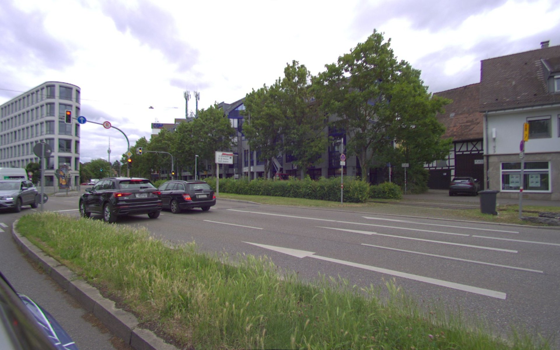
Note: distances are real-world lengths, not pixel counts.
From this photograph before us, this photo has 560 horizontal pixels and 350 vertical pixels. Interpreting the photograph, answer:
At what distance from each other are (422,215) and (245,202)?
33.0 feet

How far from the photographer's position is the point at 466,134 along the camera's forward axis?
35.2 meters

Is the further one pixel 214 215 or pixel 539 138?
pixel 539 138

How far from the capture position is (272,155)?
3531 centimetres

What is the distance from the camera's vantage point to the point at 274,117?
30775 millimetres

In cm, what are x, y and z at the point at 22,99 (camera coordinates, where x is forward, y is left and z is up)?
(6537, 5686, 1633)

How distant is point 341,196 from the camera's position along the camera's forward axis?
18.7 metres

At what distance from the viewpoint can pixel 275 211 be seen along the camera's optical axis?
14114 mm

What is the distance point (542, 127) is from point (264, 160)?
86.8ft

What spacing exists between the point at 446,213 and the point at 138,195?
41.9 ft

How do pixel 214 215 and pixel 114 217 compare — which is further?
pixel 214 215

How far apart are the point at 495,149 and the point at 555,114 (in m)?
3.83

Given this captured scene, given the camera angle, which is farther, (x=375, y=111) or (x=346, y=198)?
(x=375, y=111)

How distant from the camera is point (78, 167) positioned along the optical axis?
61.3 meters

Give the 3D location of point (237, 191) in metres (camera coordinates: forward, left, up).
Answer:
(29.79, 3.90, -1.75)

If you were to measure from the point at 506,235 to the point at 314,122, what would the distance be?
24.2m

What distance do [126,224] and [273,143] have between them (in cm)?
2829

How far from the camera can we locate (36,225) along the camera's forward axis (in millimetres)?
8731

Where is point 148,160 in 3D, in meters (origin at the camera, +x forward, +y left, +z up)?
(73.83, 32.23, 3.35)

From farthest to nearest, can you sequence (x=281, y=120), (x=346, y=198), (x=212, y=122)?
1. (x=212, y=122)
2. (x=281, y=120)
3. (x=346, y=198)

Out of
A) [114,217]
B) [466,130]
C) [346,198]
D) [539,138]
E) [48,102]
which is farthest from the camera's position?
[48,102]

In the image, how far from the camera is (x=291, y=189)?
76.0ft

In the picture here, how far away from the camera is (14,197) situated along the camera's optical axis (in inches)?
586
